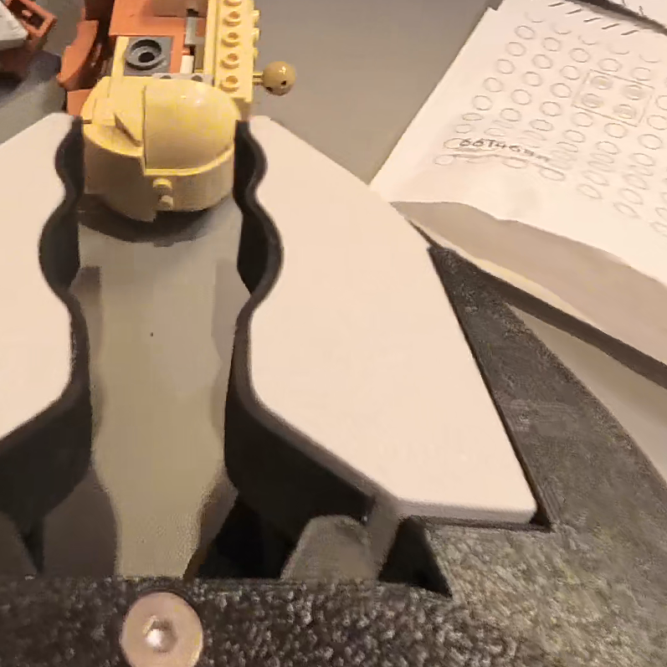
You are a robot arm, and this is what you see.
| farther of the spot at pixel (x=96, y=548) and the white printed paper bag located at (x=663, y=190) | The white printed paper bag located at (x=663, y=190) |
| dist the white printed paper bag located at (x=663, y=190) to the spot at pixel (x=241, y=88) | 11 centimeters |
| the spot at pixel (x=145, y=128) camera range | 15 centimeters |
| distance camera to the spot at pixel (x=324, y=33) | 23 centimeters |
| distance camera to the spot at pixel (x=179, y=278) | 19 centimeters |
| deeper of the spot at pixel (x=241, y=88) and the spot at pixel (x=631, y=566) | The spot at pixel (x=241, y=88) |
| viewer distance to the spot at pixel (x=333, y=33) | 23 centimeters |
